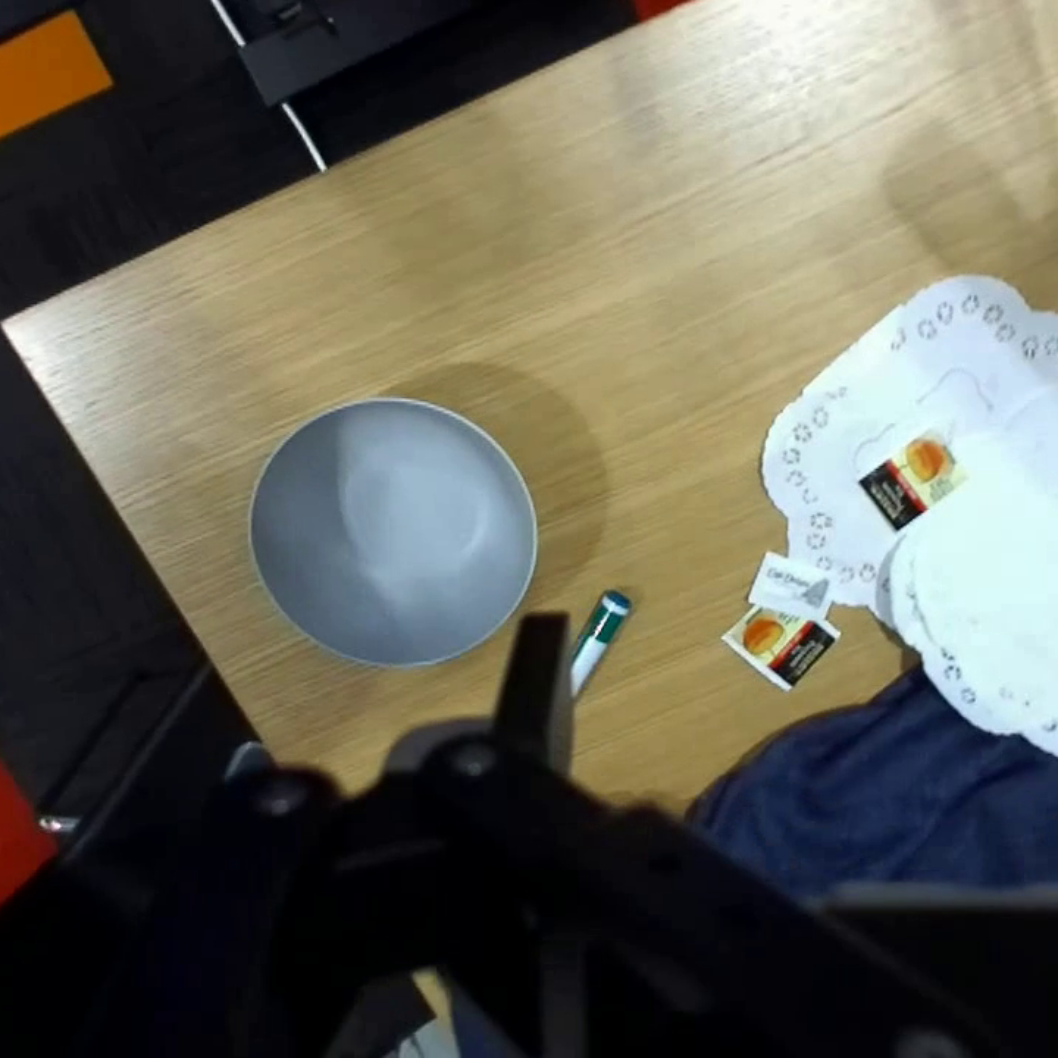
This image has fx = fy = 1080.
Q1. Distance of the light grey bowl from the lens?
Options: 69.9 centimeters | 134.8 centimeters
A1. 69.9 centimeters

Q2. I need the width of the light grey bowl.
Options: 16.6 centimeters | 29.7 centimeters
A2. 16.6 centimeters

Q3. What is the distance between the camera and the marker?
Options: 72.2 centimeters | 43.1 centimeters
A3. 72.2 centimeters

